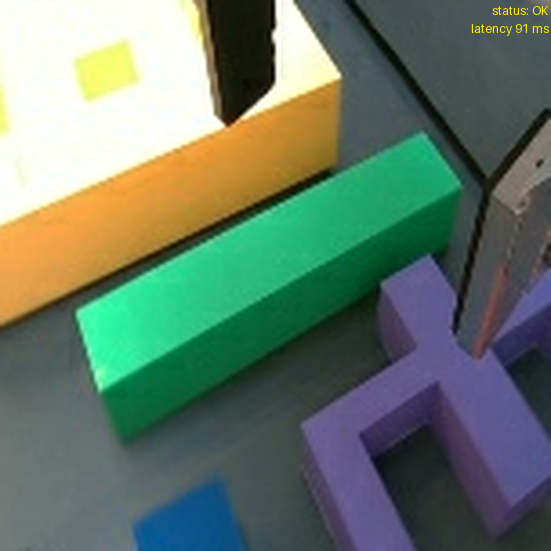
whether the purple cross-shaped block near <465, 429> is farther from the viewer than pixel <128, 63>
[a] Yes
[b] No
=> b
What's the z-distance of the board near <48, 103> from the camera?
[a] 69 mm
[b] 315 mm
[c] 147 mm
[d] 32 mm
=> b
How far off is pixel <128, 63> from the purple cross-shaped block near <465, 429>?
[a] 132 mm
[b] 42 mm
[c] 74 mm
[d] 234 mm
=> d
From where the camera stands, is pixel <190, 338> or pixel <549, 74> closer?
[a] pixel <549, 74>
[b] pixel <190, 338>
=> b
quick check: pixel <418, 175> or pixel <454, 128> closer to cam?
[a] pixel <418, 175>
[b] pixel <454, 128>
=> a
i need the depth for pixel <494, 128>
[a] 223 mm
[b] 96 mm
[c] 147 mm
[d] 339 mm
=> d
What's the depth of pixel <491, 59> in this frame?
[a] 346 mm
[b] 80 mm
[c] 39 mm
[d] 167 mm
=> a
